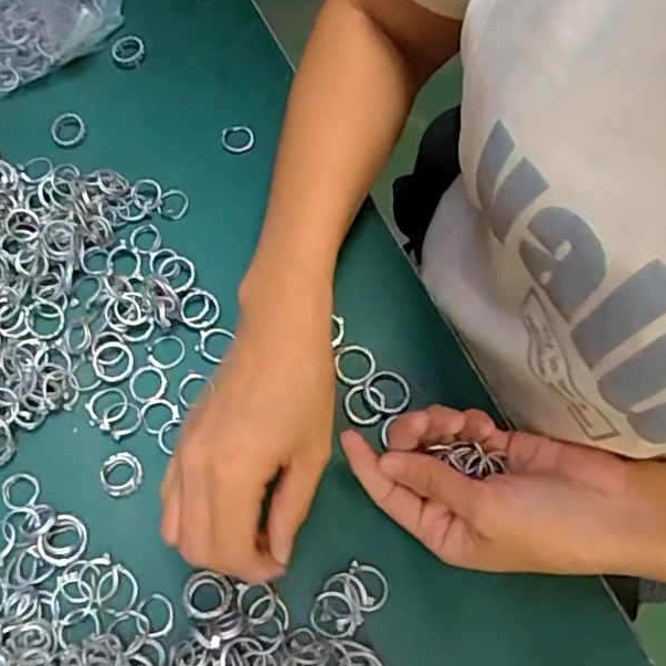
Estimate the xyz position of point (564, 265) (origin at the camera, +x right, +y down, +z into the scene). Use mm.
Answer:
(81, -24, 235)

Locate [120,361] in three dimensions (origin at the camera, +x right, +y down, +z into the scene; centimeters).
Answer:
(-12.6, 1.7, 37.0)

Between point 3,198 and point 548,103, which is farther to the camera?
point 3,198

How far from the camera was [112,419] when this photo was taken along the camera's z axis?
0.356 metres

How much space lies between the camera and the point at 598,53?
210 mm

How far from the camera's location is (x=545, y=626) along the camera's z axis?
335 millimetres

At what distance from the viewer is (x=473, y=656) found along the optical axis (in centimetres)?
33.5

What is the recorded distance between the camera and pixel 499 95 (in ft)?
0.784

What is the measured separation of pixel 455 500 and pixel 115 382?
0.656 feet

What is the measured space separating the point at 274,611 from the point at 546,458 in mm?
152

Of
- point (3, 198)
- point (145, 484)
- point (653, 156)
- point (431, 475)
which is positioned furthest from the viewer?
point (3, 198)

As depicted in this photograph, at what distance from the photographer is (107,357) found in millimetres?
370

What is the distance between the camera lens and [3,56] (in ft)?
1.482

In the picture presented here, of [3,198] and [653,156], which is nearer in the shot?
[653,156]

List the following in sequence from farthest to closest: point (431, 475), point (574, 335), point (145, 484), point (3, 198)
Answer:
point (3, 198) → point (145, 484) → point (431, 475) → point (574, 335)

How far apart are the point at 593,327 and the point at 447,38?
0.212m

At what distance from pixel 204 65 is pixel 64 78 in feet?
0.335

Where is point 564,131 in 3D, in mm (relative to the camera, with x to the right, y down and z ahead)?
(75, -66, 218)

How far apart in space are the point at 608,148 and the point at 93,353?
0.285 meters

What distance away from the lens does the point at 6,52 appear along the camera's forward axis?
452mm

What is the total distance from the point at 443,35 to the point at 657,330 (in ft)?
0.745

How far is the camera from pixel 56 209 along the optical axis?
404 millimetres
